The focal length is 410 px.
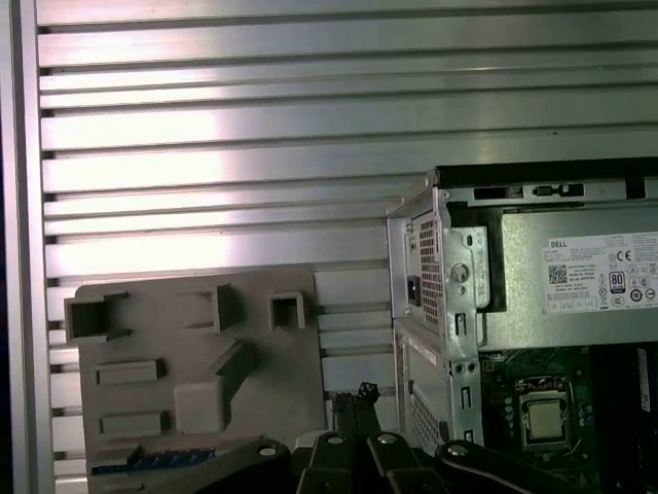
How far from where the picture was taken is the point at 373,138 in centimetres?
38.6

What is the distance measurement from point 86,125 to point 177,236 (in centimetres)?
13.7

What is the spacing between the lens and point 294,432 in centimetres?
36.9

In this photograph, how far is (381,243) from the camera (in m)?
0.382

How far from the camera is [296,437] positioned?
36.9cm

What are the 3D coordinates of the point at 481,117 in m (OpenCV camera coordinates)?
(0.147, -0.128, 0.389)

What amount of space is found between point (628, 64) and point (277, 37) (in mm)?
345

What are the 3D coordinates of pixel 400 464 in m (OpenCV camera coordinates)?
(0.017, 0.052, 0.098)

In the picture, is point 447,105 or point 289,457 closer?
point 289,457

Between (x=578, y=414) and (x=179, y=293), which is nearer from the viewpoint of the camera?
(x=179, y=293)

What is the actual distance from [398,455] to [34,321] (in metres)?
0.397

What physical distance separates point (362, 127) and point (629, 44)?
27.8 cm

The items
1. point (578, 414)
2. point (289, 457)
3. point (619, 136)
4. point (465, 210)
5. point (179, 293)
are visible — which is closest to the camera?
point (289, 457)

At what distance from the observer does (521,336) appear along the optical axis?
224mm

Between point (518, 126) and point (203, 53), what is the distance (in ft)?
1.019

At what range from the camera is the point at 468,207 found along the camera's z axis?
0.707 ft

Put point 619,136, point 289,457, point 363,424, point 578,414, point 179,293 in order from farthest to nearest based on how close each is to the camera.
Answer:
1. point 619,136
2. point 578,414
3. point 179,293
4. point 363,424
5. point 289,457

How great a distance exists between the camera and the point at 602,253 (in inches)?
8.92

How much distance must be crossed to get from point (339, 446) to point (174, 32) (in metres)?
0.409

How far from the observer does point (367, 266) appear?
0.383m

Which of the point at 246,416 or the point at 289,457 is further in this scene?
the point at 246,416

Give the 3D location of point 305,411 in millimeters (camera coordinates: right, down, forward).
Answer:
(-21, 146, 371)

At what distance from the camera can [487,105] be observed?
0.390 meters
